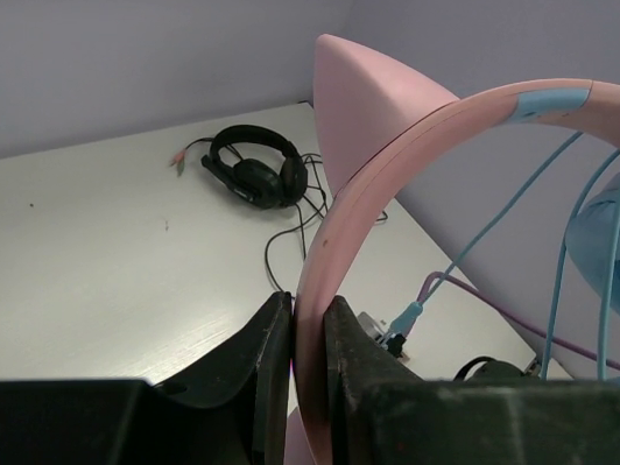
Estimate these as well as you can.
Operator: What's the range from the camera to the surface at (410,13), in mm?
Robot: approximately 806 millimeters
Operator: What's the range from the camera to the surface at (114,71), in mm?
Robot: approximately 671 millimeters
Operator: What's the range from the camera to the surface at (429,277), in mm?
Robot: approximately 797 millimeters
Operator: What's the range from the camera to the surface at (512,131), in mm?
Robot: approximately 743 millimeters
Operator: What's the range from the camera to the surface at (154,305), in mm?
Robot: approximately 597 millimeters
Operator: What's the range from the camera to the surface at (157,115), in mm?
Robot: approximately 790 millimeters
